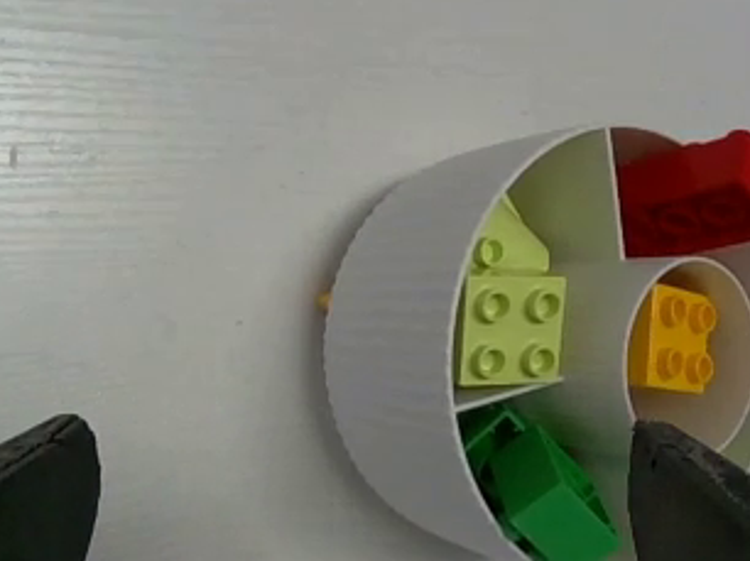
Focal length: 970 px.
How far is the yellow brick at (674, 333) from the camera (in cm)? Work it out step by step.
Actual size ≈ 3.0 cm
Edges: (668, 388), (679, 290)
Size in the image = √((679 - 668)² + (388 - 290)²) = 99 px
Depth = focal length · actual size / size in the image = 970 · 3.0 / 99 = 29.4 cm
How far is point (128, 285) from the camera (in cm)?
31.1
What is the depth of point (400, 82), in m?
0.367
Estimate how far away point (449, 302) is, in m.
0.267
